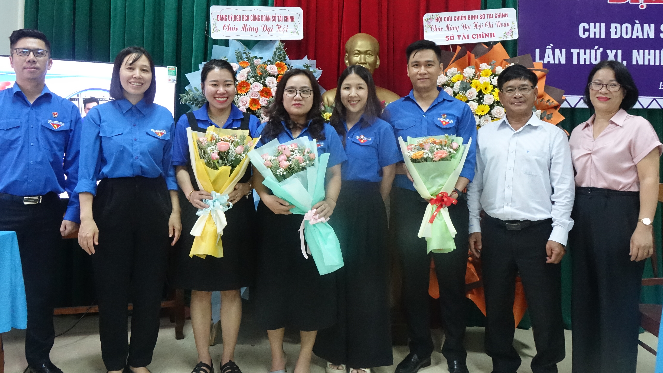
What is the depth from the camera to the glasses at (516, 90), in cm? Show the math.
Edges: (500, 92), (537, 88)
Physical size across the line of sight ≈ 17.8 cm
Size in the image = √((537 - 500)² + (92 - 88)²) = 37 px
Focal length ≈ 570 px
Distance from the camera = focal length × physical size / size in the image = 570 × 17.8 / 37 = 274.2 cm
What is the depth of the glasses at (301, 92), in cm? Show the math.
Edges: (283, 92), (313, 92)
Physical size across the line of sight ≈ 14.6 cm
Size in the image = 313 - 283 = 30 px
Distance from the camera = focal length × physical size / size in the image = 570 × 14.6 / 30 = 277.4 cm
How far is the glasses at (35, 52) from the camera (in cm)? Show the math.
Edges: (14, 51), (48, 53)
Physical size across the line of sight ≈ 16.4 cm
Size in the image = √((48 - 14)² + (53 - 51)²) = 34 px
Distance from the camera = focal length × physical size / size in the image = 570 × 16.4 / 34 = 274.9 cm
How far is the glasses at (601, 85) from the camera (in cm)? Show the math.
Edges: (589, 85), (621, 86)
Physical size across the line of sight ≈ 15.2 cm
Size in the image = √((621 - 589)² + (86 - 85)²) = 32 px
Distance from the camera = focal length × physical size / size in the image = 570 × 15.2 / 32 = 270.8 cm
